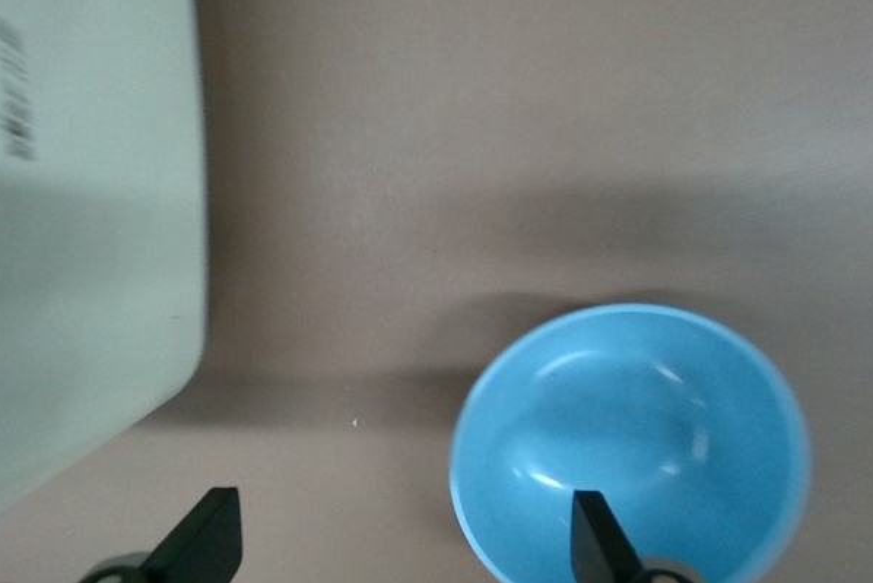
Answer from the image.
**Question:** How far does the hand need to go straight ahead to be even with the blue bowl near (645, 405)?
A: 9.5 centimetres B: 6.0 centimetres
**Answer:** A

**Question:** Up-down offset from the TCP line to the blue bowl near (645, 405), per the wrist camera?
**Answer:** Up by 1.0 centimetres.

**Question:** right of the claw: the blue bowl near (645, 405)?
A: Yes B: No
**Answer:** A

